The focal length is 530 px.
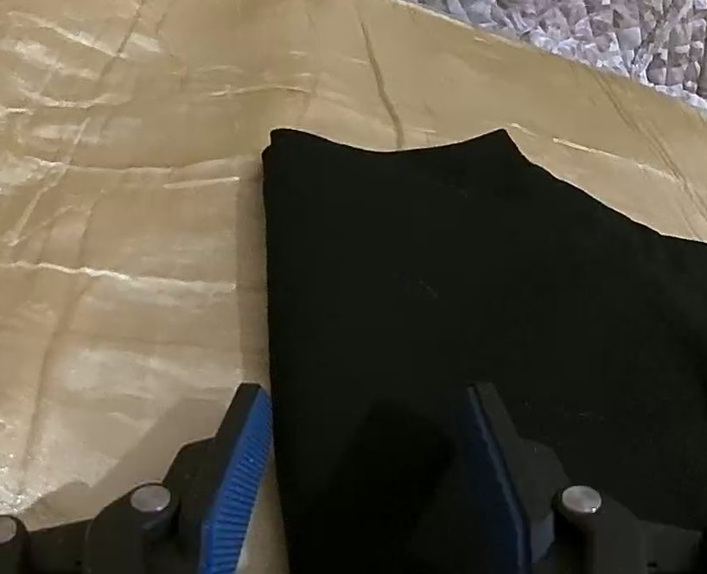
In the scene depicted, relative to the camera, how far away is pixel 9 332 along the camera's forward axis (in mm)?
124

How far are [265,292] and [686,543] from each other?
13.4cm

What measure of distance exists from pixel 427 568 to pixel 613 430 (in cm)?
8.6

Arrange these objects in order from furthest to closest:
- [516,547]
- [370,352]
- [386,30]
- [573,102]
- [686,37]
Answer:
[686,37], [573,102], [386,30], [370,352], [516,547]

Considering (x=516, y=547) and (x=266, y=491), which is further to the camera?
(x=266, y=491)

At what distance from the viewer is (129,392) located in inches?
5.02

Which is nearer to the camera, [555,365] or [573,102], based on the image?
[555,365]

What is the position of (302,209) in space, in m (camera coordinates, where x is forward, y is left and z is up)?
(0.169, 0.017, 0.025)

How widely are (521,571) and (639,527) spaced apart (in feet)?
0.063

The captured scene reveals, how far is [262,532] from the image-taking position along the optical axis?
11.6 cm

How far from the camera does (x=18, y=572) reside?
0.058 metres

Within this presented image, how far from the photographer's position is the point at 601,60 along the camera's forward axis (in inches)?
20.79

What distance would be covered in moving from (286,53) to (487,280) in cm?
17.7

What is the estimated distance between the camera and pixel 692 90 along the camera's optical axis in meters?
0.575

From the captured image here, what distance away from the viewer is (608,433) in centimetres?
15.4

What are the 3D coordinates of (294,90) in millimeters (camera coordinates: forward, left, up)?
(245, 29, 95)

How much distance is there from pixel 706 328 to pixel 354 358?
7.04 inches

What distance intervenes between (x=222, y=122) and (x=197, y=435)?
0.140m

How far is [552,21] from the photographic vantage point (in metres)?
0.484

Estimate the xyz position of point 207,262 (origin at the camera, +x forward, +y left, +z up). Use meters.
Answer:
(0.165, 0.047, 0.008)

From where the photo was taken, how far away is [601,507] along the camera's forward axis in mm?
72

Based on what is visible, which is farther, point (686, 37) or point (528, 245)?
point (686, 37)

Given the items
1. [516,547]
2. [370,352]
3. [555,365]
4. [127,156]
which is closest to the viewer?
[516,547]
